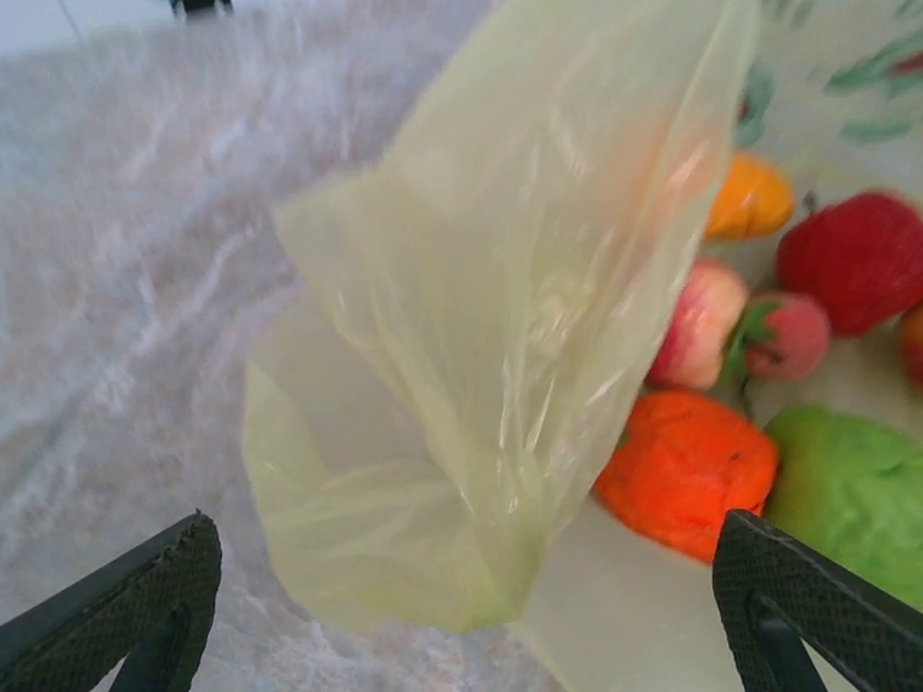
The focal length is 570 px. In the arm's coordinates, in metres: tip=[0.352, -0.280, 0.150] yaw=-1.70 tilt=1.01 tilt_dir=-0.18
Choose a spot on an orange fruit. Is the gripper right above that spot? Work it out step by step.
Orange fruit: at (685, 469)
Spot straight below the gripper: (437, 616)
Gap right in the image ≈ 0.084 m
Gap up in the image ≈ 0.042 m
Image right, in the arm's axes = (cos(yaw), sin(yaw)) = (cos(-1.70), sin(-1.70)) = (-0.129, -0.992)
Image up, in the arm's axes = (-sin(yaw), cos(yaw)) = (0.992, -0.129)
Move = gap right * image right + gap up * image up = 0.084 * (-0.129, -0.992) + 0.042 * (0.992, -0.129) = (0.031, -0.089) m
Target = tip + move = (0.352, -0.280) + (0.031, -0.089) = (0.383, -0.369) m
Length of the move = sqrt(0.031^2 + (-0.089)^2) = 0.094 m
Lined up (within 0.02 m)? 0.094 >= 0.02, so no
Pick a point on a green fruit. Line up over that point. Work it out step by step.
Green fruit: at (851, 498)
Spot straight below the gripper: (437, 616)
Gap right in the image ≈ 0.133 m
Gap up in the image ≈ 0.029 m
Image right, in the arm's axes = (cos(yaw), sin(yaw)) = (cos(-1.70), sin(-1.70)) = (-0.129, -0.992)
Image up, in the arm's axes = (-sin(yaw), cos(yaw)) = (0.992, -0.129)
Move = gap right * image right + gap up * image up = 0.133 * (-0.129, -0.992) + 0.029 * (0.992, -0.129) = (0.012, -0.136) m
Target = tip + move = (0.352, -0.280) + (0.012, -0.136) = (0.364, -0.416) m
Length of the move = sqrt(0.012^2 + (-0.136)^2) = 0.137 m
Lined up already (within 0.02 m)? 0.137 >= 0.02, so no
